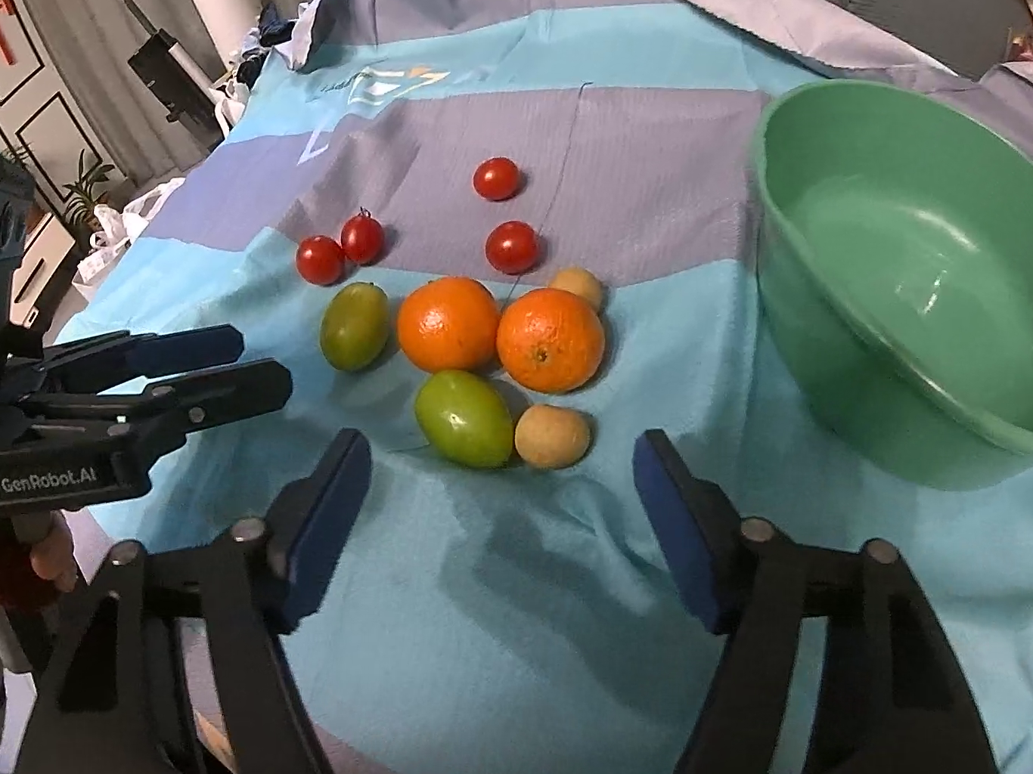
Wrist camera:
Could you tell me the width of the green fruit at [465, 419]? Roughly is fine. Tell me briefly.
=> To fit around the green fruit at [465, 419], the fingers should spread 0.04 meters.
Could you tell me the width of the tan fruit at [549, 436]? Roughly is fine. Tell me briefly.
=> For the tan fruit at [549, 436], the width is 0.03 meters.
